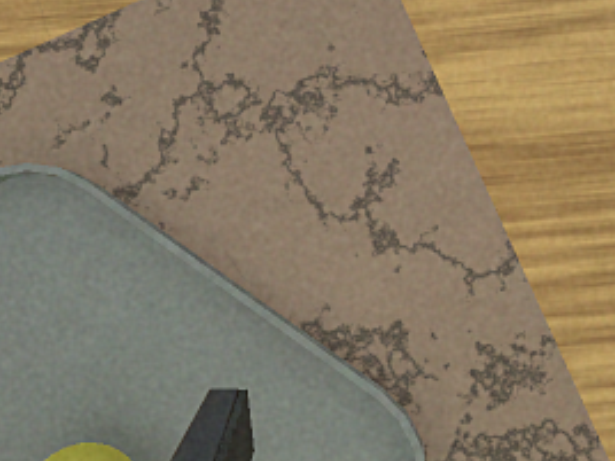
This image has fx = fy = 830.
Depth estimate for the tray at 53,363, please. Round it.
roughly 0.36 metres
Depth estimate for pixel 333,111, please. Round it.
roughly 0.35 metres
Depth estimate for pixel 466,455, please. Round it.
roughly 0.33 metres
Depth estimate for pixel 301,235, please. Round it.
roughly 0.35 metres
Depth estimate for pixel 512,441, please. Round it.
roughly 0.33 metres
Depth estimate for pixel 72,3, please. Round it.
roughly 0.38 metres
